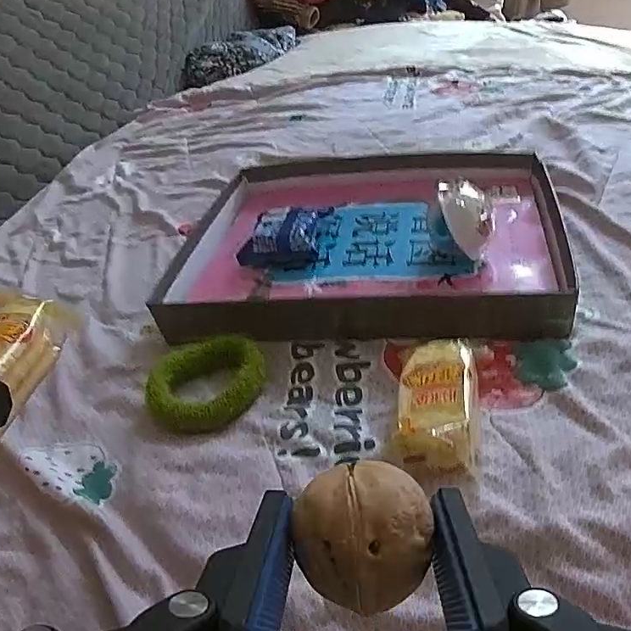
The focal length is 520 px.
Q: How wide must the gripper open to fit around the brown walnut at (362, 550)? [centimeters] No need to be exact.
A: ~3 cm
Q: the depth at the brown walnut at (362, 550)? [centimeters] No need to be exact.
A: ~10 cm
